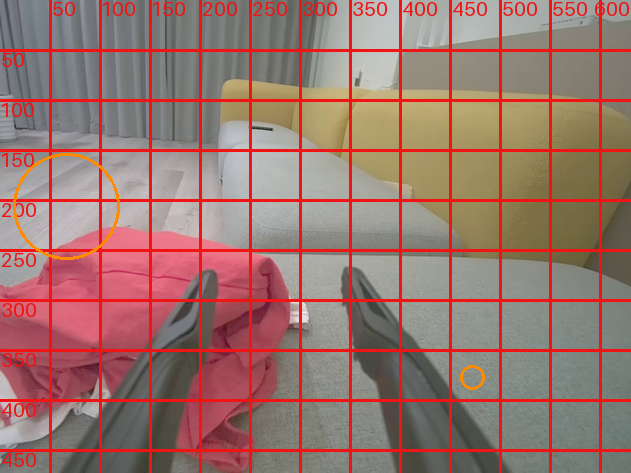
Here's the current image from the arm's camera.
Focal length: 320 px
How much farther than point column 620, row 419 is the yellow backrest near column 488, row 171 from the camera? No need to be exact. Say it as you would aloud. fifty-six centimetres
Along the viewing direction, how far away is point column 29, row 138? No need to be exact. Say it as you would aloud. two hundred fifty-nine centimetres
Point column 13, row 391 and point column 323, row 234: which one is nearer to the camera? point column 13, row 391
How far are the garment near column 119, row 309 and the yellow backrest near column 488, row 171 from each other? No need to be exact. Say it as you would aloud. eighty-nine centimetres
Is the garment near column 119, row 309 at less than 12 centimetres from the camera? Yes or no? no
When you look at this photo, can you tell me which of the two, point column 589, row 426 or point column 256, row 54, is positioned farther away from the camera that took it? point column 256, row 54
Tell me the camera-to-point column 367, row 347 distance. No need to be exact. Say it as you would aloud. nine centimetres
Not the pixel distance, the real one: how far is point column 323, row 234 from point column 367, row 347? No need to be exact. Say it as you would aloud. sixty-four centimetres
